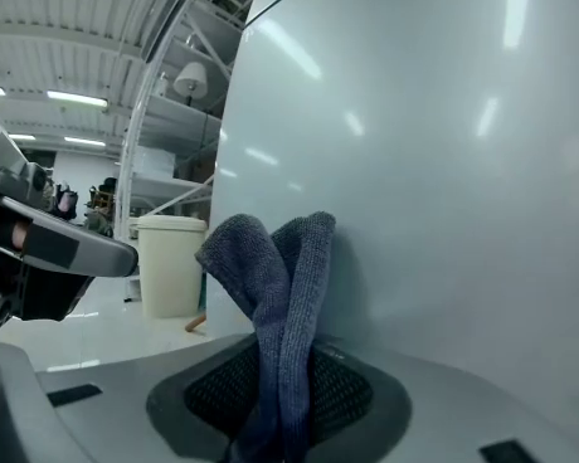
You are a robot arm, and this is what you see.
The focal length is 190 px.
(1) How far back from the lens is the surface at 460,195 (centimeters)? Leave out the unit.
Solution: 6.7
(2) I want to know how far the folded blue-grey cloth @ 275,293 is from the camera. [centimeters] Leave out the unit.
Solution: 9.1
(3) Of the two, the surface at 233,274 and the surface at 141,190, which one is farther back?
Solution: surface at 141,190
(4) distance from camera to the surface at 146,230 (centimeters)? Leave out the unit.
Solution: 59.0
(5) how far between the surface at 199,211 and the folded blue-grey cloth @ 275,293
[centimeters] Leave out the unit.
Solution: 177.8
